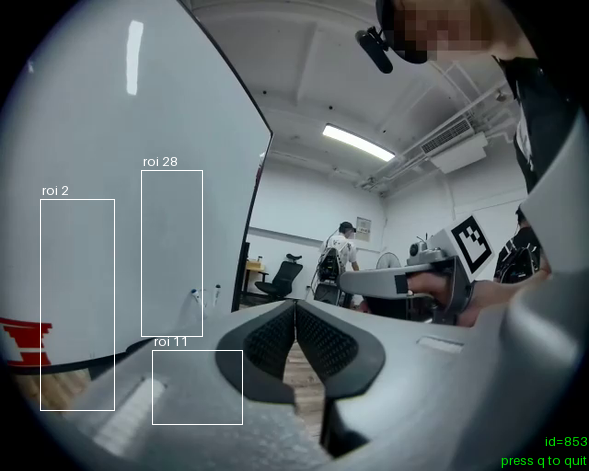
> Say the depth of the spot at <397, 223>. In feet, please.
10.0 feet, roughly.
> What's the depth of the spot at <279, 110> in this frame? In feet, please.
It's 6.2 feet away.
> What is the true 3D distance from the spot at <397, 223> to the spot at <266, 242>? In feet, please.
Around 10.7 feet, point to point.
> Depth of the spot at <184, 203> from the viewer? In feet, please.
Roughly 1.0 feet from the viewpoint.
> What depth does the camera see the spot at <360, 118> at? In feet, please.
The depth is 6.2 feet.
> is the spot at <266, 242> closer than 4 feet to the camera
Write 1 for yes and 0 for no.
0
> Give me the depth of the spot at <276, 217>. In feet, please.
Close to 9.9 feet.
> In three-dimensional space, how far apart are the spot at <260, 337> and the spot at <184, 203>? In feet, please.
My estimate is 1.2 feet.
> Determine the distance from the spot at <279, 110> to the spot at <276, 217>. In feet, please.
Somewhere around 6.8 feet.
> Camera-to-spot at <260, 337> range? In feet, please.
Estimated at 0.2 feet.
